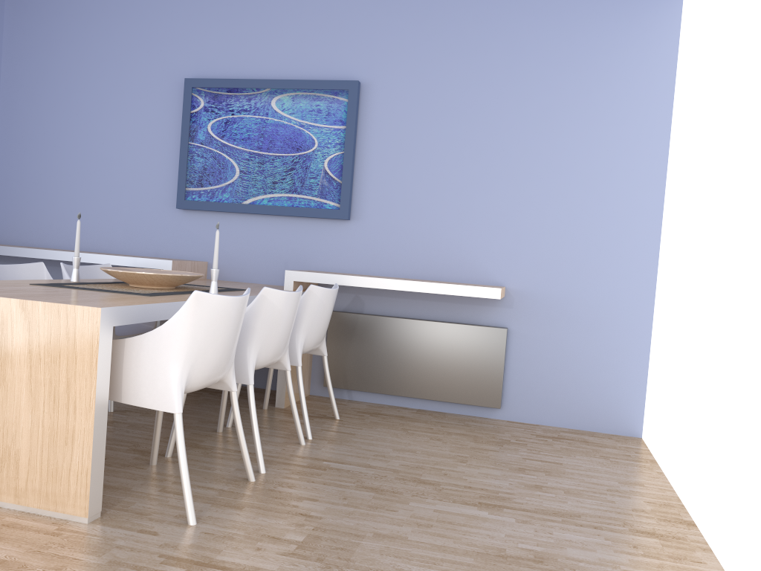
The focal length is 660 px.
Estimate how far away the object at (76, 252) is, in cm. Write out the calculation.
Opposite edges: (80, 215), (74, 282)
Physical span ≈ 33.5 cm
Span in the image = √((80 − 74)² + (282 − 215)²) = 67 px
Distance = focal length × physical span ÷ span in the image = 660 × 33.5 ÷ 67 = 330.0 cm
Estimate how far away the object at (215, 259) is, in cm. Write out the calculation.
Opposite edges: (218, 223), (213, 294)
Physical span ≈ 33.7 cm
Span in the image = √((218 − 213)² + (294 − 223)²) = 71 px
Distance = focal length × physical span ÷ span in the image = 660 × 33.7 ÷ 71 = 313.3 cm
